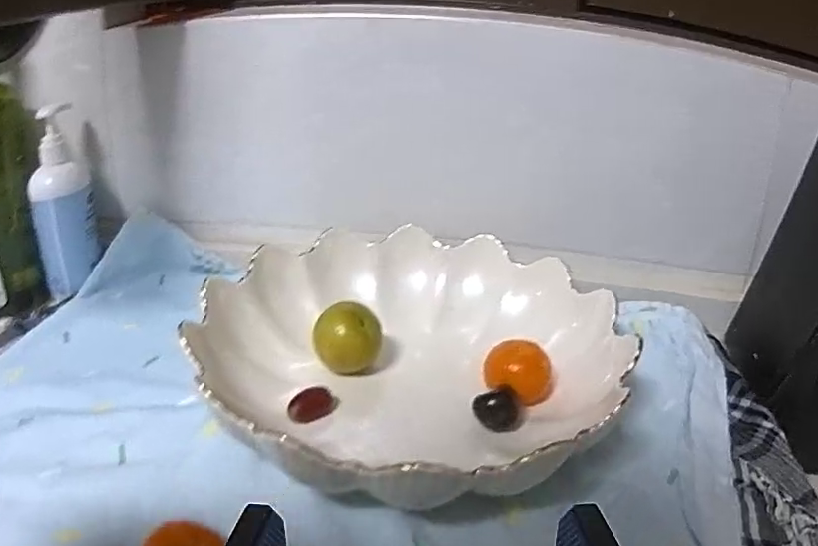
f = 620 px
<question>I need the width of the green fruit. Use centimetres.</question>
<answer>I'd estimate 4.7 centimetres.</answer>
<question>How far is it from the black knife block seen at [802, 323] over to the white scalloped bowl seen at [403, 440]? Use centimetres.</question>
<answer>Around 27.4 centimetres.</answer>
